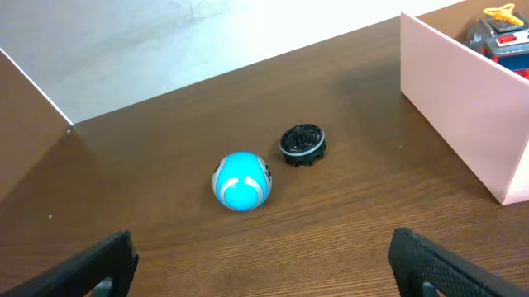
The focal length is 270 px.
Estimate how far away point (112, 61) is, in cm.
57.6
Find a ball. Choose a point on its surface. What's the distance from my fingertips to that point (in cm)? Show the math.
Where the fingertips would meet: at (262, 243), depth ≈ 9.5 cm
Ball: at (240, 181), depth ≈ 25.0 cm
Forward = object depth − fingertip depth = 25.0 − 9.5 = 15.5 cm
Right of the fingertips ≈ -2.1 cm
Down from the fingertips ≈ -0.4 cm
Distance = √(forward² + right² + down²) = √(15.5² + (-2.1)² + (-0.4)²) = 15.6 cm
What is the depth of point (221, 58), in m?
0.57
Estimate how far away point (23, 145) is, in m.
0.55
